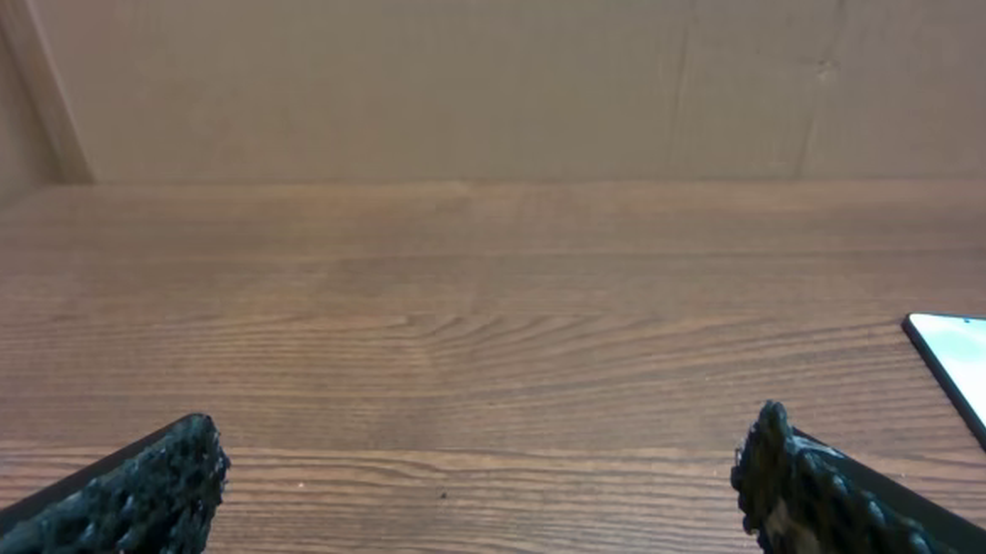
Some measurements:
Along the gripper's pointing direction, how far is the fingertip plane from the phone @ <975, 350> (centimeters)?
The along-axis distance from the fingertips to the phone @ <975, 350> works out to 21.3 cm.
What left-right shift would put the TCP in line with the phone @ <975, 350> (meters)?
To line the gripper up with the phone @ <975, 350>, it needs to move 0.309 m to the right.
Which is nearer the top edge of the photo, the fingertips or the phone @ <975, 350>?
The phone @ <975, 350> is closer to the top edge than the fingertips.
